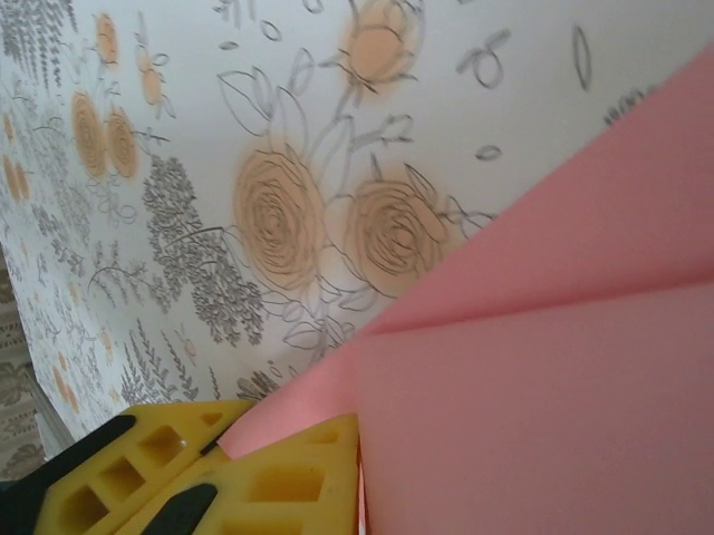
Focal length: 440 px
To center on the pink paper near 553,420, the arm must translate right.
